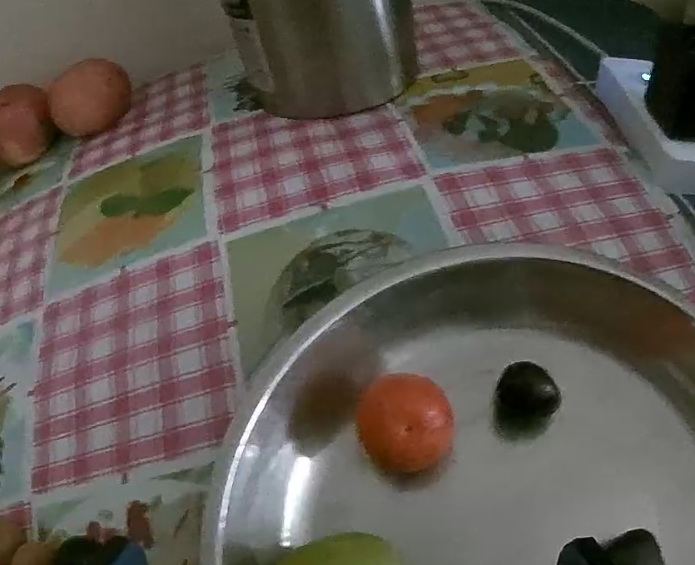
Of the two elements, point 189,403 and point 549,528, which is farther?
point 189,403

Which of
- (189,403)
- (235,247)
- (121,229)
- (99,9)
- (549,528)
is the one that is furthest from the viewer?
(99,9)

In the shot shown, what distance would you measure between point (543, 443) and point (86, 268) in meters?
0.27

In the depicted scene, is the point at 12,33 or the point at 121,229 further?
the point at 12,33

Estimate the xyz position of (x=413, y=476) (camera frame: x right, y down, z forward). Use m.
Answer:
(0.026, 0.074, 0.186)

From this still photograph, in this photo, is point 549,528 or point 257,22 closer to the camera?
point 549,528

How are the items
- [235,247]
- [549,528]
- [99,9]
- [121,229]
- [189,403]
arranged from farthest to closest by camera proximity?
1. [99,9]
2. [121,229]
3. [235,247]
4. [189,403]
5. [549,528]

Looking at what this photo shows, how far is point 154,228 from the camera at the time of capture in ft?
0.97

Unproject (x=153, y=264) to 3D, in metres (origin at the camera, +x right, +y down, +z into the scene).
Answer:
(-0.110, -0.014, 0.279)

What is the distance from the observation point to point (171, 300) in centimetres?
26.0

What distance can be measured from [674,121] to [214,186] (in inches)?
10.76

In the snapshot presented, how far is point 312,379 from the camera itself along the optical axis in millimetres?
195

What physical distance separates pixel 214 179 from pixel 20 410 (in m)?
0.18

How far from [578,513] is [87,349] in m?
0.25

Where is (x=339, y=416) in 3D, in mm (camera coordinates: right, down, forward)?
(-3, 53, 200)

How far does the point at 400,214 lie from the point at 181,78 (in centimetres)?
27.4

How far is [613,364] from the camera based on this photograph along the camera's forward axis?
0.645 ft

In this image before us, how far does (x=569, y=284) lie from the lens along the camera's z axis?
0.660 feet

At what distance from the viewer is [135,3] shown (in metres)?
0.38

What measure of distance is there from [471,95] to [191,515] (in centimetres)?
30.5

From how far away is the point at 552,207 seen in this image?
25.9 centimetres

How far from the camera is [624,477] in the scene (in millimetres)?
172

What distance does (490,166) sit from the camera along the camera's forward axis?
0.28 metres
